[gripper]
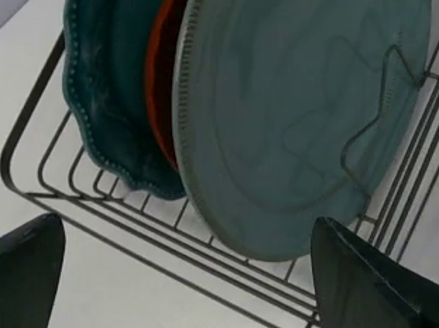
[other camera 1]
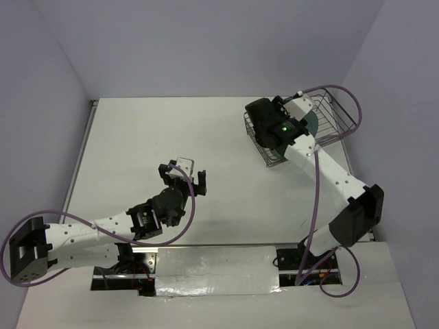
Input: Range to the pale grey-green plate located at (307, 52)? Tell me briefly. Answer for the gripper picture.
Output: It's 29.6 centimeters away.
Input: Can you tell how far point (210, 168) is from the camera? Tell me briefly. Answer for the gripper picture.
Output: Estimated at 26.0 centimeters.
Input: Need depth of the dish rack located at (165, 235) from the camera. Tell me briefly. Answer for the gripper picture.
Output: 43.1 centimeters.
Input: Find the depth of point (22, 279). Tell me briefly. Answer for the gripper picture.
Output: Close to 11.7 centimeters.
